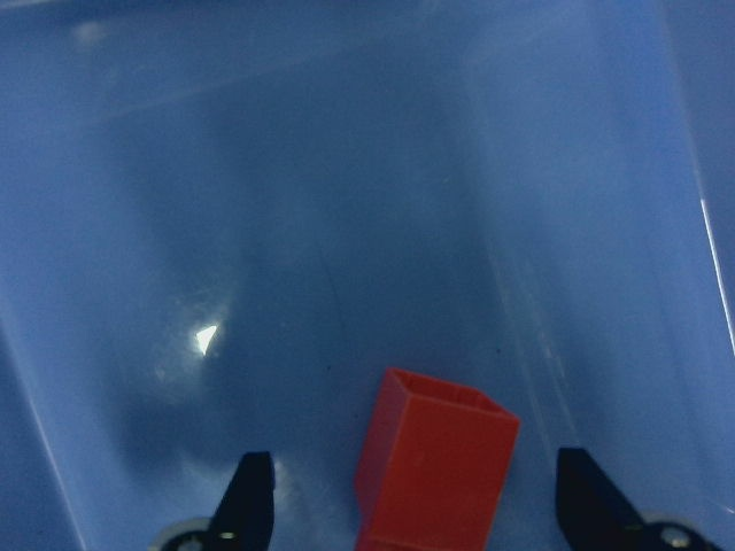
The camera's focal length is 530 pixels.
Please estimate how far the spot at <601, 162> lies from the red block at <436, 470>. Use inches. Just the number. -> 4.3
Depth estimate for the spot at <637, 219>, please. Use inches. Just the number. -> 6.9
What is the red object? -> A hollow plastic block
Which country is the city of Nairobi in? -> Kenya
Quick one: depth of the spot at <666, 72> (inches)? Just the number. -> 6.8
The red block at <436, 470> is how far from the camera (inches)? Just the number. -> 5.2
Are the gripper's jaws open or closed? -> The jaws are open, with a gap between them.
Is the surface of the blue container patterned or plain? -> It is plain, with some shiny reflections and faint streaks.
